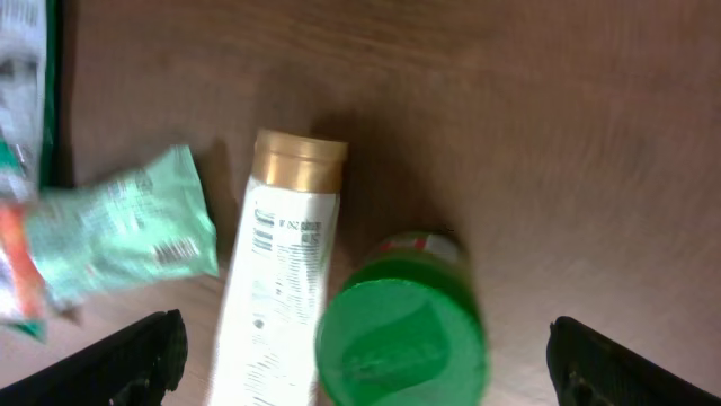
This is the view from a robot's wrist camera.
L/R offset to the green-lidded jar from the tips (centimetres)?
right by 1.6
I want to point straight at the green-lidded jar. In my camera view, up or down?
down
